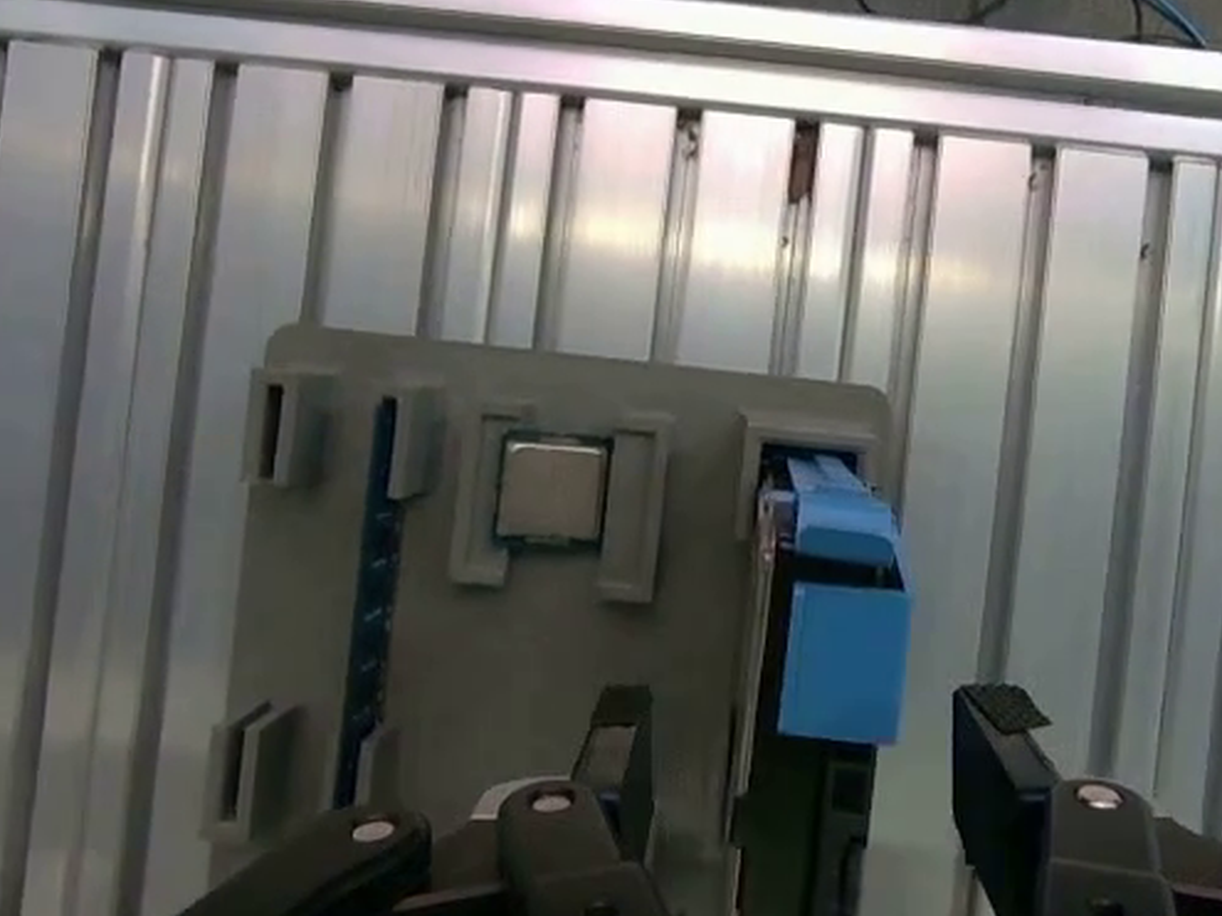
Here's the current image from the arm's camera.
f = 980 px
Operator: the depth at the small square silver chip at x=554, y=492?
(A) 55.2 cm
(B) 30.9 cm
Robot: B
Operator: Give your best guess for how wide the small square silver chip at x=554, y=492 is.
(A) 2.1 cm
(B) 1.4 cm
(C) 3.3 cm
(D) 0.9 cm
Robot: C
